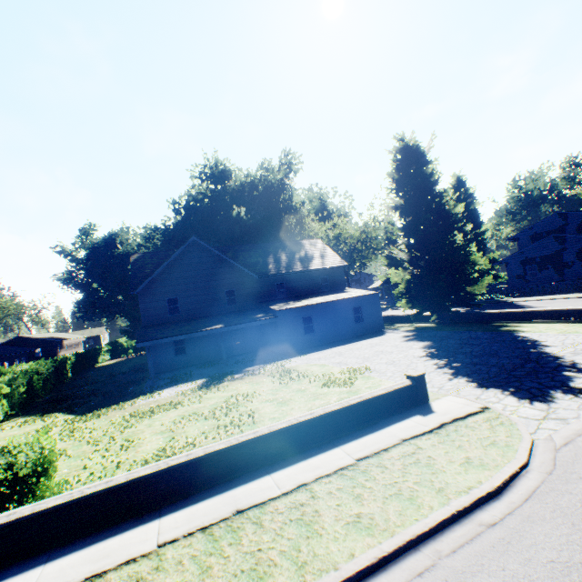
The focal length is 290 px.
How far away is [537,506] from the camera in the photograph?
4.50 metres

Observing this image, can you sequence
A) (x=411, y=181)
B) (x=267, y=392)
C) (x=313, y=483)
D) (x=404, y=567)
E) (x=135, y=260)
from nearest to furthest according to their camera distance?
(x=404, y=567)
(x=313, y=483)
(x=267, y=392)
(x=411, y=181)
(x=135, y=260)

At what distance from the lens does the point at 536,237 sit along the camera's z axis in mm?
42469

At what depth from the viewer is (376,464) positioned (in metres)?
6.12

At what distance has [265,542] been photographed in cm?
457

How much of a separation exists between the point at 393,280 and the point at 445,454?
1966 cm

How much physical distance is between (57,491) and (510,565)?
8.35 m

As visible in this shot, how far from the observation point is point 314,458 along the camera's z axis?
6750mm

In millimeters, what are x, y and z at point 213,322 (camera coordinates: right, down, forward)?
(-6179, 2493, 23125)

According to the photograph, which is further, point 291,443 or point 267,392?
point 267,392

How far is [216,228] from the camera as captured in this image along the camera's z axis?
137 feet

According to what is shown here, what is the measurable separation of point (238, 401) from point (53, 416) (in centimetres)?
1068

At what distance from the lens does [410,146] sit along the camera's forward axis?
75.5ft

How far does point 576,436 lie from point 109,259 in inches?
2734

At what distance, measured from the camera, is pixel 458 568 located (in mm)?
3756

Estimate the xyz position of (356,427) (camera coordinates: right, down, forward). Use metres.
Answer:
(1.79, 3.72, 7.92)

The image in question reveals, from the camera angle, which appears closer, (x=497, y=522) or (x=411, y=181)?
(x=497, y=522)

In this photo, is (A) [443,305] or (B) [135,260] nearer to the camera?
(A) [443,305]

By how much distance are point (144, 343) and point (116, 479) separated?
15.1 meters

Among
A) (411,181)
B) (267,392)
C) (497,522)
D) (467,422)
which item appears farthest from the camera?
(411,181)

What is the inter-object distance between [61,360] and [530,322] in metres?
37.3

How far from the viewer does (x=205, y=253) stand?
26.7 m

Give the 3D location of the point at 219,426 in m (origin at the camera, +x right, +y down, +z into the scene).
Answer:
(-2.43, 4.63, 9.91)
